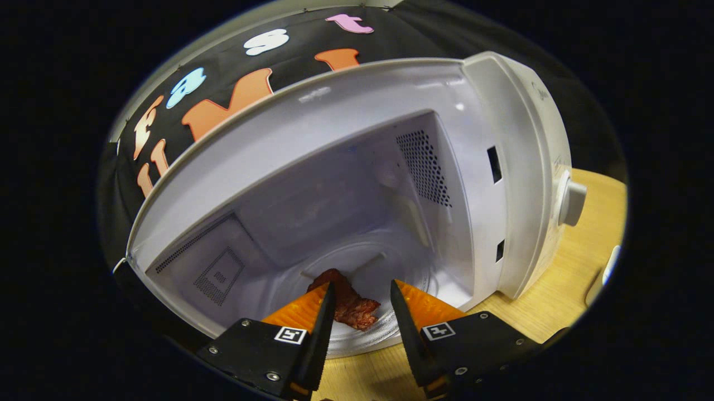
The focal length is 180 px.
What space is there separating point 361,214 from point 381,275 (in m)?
0.151

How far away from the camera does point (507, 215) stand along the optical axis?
0.088 m

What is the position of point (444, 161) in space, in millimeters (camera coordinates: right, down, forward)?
(46, -26, 84)

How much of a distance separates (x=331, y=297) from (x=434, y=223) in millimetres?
109

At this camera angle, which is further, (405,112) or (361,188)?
(361,188)

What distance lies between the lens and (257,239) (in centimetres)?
30.2

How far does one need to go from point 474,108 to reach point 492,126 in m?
0.016

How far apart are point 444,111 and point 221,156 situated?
0.334 ft

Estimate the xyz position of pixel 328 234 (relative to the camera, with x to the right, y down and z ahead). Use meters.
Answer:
(-0.059, 0.065, 0.332)

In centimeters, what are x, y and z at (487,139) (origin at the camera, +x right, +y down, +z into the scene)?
(7.0, -4.0, 7.0)

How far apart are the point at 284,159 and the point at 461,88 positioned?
95 millimetres

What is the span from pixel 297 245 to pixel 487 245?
1.032 ft

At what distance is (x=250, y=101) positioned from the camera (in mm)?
375

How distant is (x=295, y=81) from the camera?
1.297 feet

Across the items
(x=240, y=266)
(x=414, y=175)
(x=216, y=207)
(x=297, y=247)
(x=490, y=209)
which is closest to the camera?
(x=216, y=207)

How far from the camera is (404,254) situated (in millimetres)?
226

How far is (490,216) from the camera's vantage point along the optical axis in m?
0.087

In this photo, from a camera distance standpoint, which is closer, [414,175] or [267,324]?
[267,324]

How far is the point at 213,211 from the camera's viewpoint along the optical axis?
62 mm

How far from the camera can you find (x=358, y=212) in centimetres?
33.0

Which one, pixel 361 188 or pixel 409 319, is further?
pixel 361 188

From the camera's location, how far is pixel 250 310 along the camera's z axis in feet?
0.597

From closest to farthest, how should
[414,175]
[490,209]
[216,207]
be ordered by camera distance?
[216,207]
[490,209]
[414,175]
